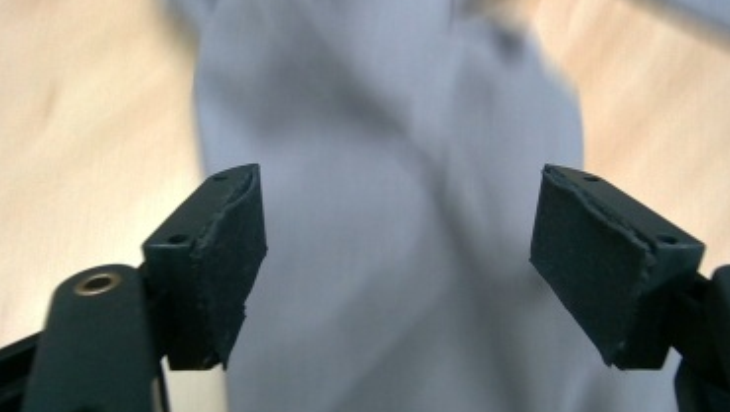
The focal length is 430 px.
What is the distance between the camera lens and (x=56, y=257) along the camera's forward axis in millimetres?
159

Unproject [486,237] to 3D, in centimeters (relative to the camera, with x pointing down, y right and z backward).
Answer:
(1.2, 4.8, -16.7)

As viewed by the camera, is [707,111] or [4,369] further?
[707,111]

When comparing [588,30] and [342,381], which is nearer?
[342,381]

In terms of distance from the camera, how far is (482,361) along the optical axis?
149 mm

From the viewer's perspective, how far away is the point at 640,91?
0.199m

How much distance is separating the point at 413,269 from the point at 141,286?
0.354ft

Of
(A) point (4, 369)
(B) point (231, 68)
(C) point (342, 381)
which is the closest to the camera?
(A) point (4, 369)

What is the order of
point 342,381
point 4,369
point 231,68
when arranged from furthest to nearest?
point 231,68
point 342,381
point 4,369

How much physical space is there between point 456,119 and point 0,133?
19.1 centimetres

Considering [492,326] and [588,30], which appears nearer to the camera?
[492,326]

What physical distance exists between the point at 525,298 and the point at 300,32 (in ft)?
0.516

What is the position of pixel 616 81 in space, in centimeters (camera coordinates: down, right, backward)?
(-5.9, 12.0, -20.2)

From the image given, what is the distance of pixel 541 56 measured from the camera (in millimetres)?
206

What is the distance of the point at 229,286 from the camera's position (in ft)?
0.278

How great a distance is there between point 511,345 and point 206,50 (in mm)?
184

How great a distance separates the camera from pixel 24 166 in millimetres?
171

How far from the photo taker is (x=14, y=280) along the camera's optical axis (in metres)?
0.156

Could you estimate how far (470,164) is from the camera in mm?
180

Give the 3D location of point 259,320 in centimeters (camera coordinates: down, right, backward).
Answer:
(4.1, -3.7, -15.3)

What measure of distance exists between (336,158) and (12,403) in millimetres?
136

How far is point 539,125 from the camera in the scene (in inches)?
7.47

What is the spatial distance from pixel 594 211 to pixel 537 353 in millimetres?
83
